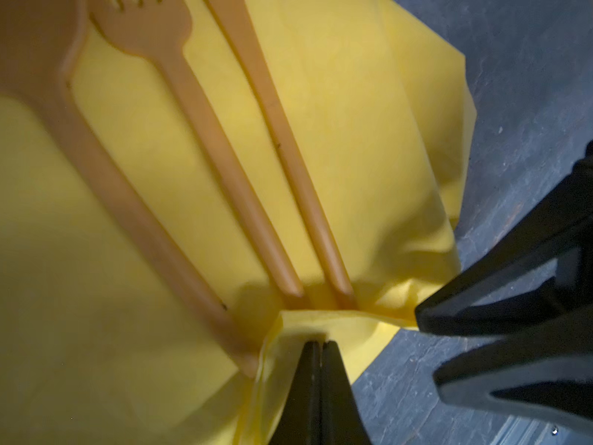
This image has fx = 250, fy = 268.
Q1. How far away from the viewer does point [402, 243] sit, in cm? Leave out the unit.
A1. 11.4

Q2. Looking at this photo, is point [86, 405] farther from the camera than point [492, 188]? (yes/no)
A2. no

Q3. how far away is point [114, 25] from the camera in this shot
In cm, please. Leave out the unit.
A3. 6.7

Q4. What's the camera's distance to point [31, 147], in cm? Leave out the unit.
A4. 6.7

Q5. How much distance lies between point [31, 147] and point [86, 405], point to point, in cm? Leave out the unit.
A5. 6.8

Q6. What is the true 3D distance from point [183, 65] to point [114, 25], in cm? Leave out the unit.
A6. 1.6

